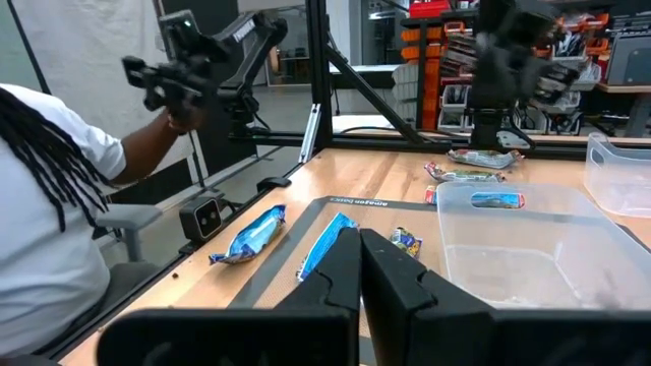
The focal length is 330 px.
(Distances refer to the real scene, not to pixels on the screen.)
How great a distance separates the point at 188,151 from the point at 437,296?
3.011 m

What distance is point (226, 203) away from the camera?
0.497 m

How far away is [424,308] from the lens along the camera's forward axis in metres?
0.057

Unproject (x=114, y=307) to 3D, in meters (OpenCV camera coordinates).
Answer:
(-0.215, 0.122, 0.331)

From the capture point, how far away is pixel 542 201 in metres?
0.356

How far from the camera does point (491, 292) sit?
0.319 m

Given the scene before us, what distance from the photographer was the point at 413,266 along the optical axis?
7.5 centimetres

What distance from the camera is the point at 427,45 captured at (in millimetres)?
2749

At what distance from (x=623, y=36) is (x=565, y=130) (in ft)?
1.949

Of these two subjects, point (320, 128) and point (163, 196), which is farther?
point (163, 196)

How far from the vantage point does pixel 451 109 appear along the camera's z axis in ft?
8.872

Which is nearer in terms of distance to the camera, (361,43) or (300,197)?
(300,197)

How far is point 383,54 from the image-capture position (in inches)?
193.94

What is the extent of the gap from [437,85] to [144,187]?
8.078ft

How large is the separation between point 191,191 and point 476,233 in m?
2.807

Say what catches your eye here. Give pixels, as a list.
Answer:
- person [51,203]

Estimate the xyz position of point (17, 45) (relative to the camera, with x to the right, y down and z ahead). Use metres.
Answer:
(-1.480, -0.680, 1.573)
